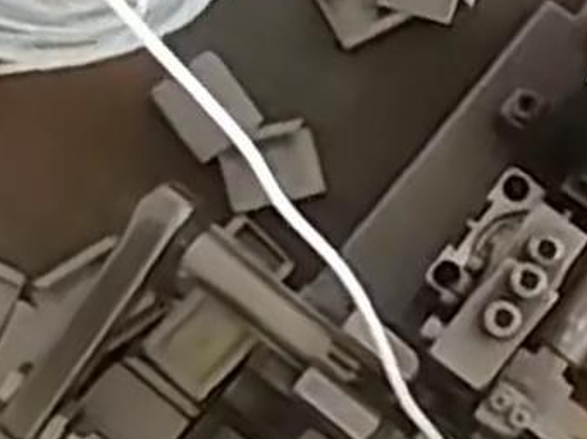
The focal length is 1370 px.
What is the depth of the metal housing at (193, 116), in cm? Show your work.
Endpoints: (163, 77), (221, 156)
Real size ≈ 3.2 cm
Apparent size = √((221 − 163)² + (156 − 77)²) = 98 px
Depth = focal length × real size ÷ apparent size = 1370 × 3.2 ÷ 98 = 44.7 cm
